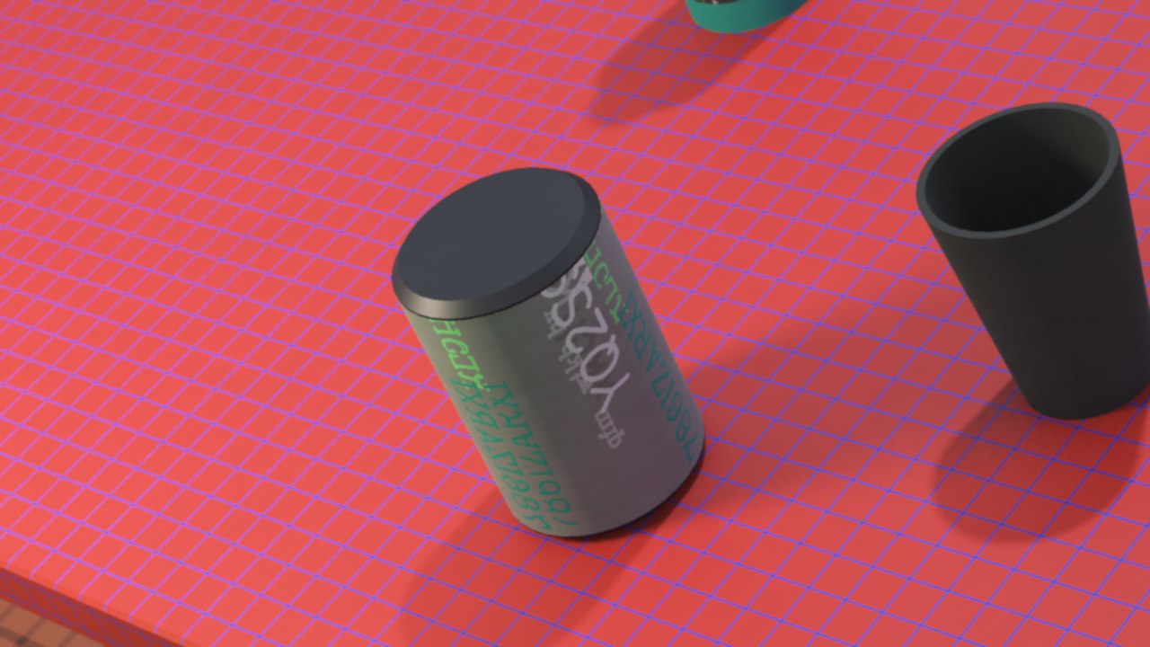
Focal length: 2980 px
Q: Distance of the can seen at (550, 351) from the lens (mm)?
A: 960 millimetres
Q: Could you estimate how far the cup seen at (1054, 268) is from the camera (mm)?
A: 920 millimetres
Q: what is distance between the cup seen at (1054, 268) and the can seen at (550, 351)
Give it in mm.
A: 163 millimetres
